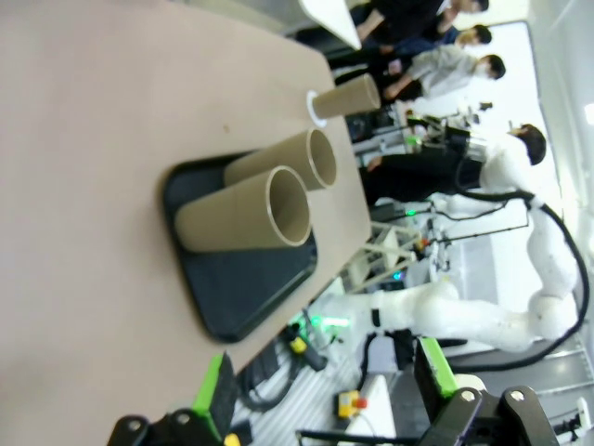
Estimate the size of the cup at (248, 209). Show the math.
Actual size ~ 16.9 cm
Endpoints: (175, 216), (308, 204)
Size in the image = sqrt((308 - 175)**2 + (216 - 204)**2) = 134 px
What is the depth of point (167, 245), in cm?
40.2
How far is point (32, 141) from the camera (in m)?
0.259
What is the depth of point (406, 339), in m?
2.641
